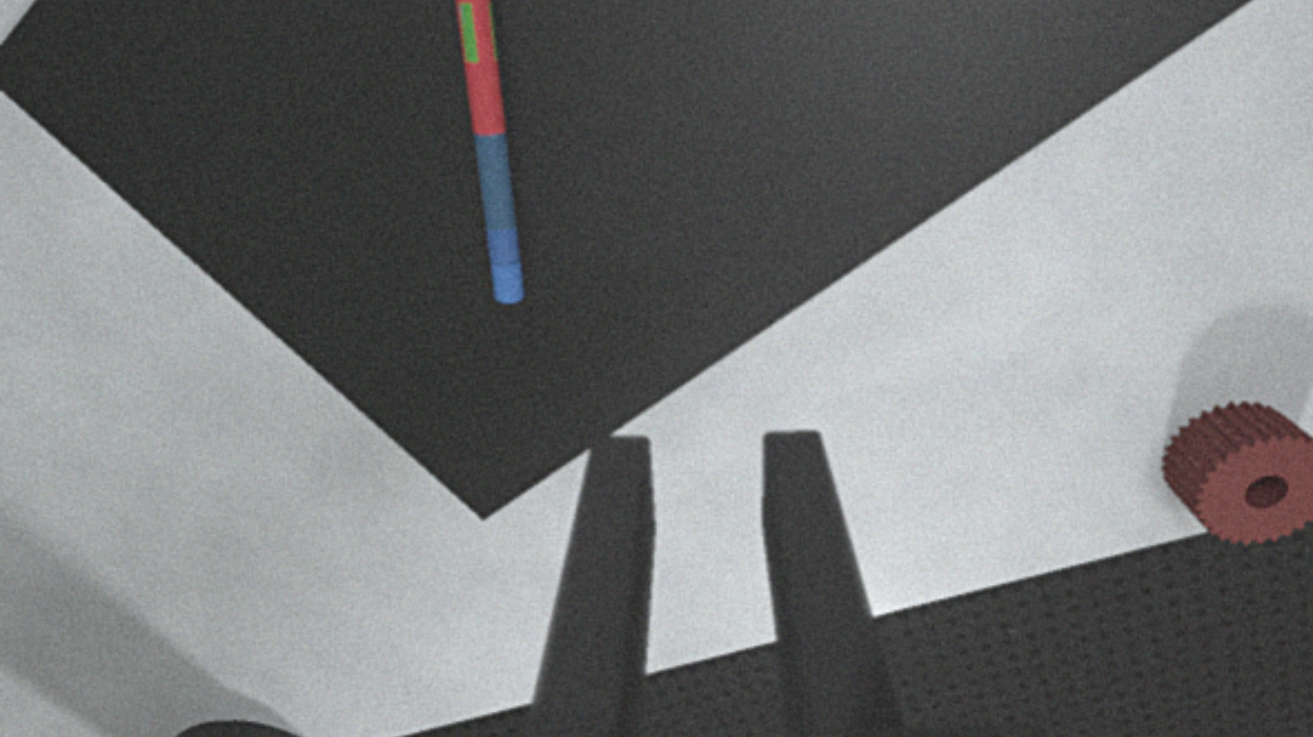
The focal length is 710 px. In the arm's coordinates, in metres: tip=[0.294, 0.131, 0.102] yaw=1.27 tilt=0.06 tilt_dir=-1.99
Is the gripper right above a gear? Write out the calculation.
Gear: pixel (1238, 457)
Where the gripper would land: (721, 254)
Gap right in the picture ≈ 0.165 m
Gap up in the picture ≈ -0.063 m
Picture right, in the arm's axes = (cos(yaw), sin(yaw)) = (cos(1.27), sin(1.27)) = (0.296, 0.955)
Picture up, in the arm's axes = (-sin(yaw), cos(yaw)) = (-0.955, 0.296)
Move = gap right × picture right + gap up × picture up = 0.165 × (0.296, 0.955) + (-0.063) × (-0.955, 0.296) = (0.109, 0.139) m
Target = tip + move = (0.294, 0.131) + (0.109, 0.139) = (0.403, 0.270) m
Distance to move = √(0.109² + 0.139²) = 0.177 m
Lined up (within 0.02 m)? 0.177 ≥ 0.02, so no
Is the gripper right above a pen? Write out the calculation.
Pen: pixel (479, 50)
Where the gripper would land: (721, 254)
Gap right in the picture ≈ -0.065 m
Gap up in the picture ≈ 0.062 m
Picture right, in the arm's axes = (cos(yaw), sin(yaw)) = (cos(1.27), sin(1.27)) = (0.296, 0.955)
Picture up, in the arm's axes = (-sin(yaw), cos(yaw)) = (-0.955, 0.296)
Move = gap right × picture right + gap up × picture up = -0.065 × (0.296, 0.955) + 0.062 × (-0.955, 0.296) = (-0.078, -0.044) m
Target = tip + move = (0.294, 0.131) + (-0.078, -0.044) = (0.216, 0.087) m
Distance to move = √((-0.078)² + (-0.044)²) = 0.090 m
Lined up (within 0.02 m)? 0.090 ≥ 0.02, so no
